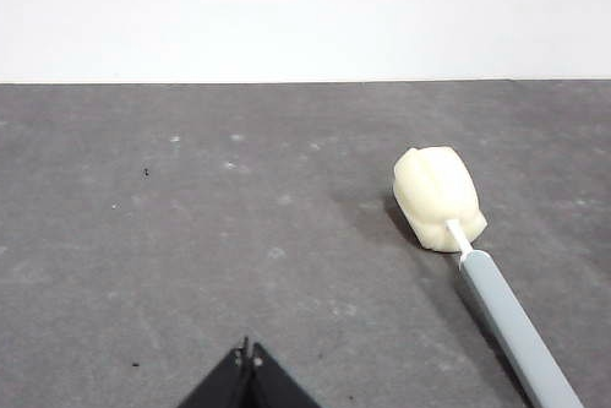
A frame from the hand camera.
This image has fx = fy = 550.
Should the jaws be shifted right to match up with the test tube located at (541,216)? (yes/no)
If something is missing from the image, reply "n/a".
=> n/a
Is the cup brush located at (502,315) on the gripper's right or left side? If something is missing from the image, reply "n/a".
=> Right, no doubt.
